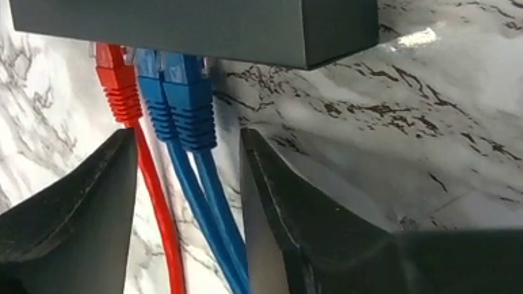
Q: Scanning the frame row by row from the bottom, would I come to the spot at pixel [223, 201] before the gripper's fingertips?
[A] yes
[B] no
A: A
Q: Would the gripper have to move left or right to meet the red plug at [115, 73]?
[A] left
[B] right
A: A
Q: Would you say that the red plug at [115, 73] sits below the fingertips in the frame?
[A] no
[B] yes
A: A
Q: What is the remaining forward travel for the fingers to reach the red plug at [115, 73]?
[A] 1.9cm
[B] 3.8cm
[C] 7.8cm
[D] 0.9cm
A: B
